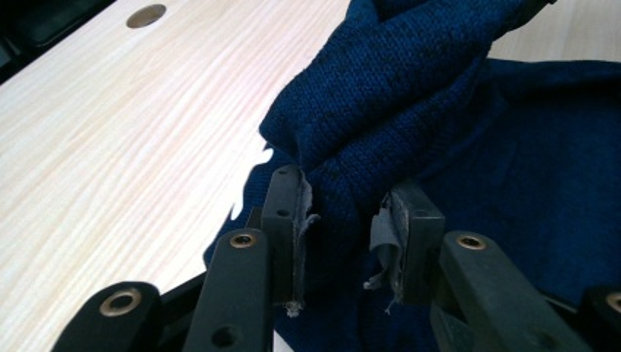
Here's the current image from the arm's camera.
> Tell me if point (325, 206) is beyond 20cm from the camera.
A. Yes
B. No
B. No
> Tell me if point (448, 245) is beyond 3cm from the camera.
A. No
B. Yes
B. Yes
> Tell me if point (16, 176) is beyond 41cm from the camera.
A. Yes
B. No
B. No
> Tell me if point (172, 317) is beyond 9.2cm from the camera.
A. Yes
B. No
B. No
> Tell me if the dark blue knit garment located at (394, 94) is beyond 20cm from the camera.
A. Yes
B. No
B. No
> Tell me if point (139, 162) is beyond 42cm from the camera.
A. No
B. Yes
A. No
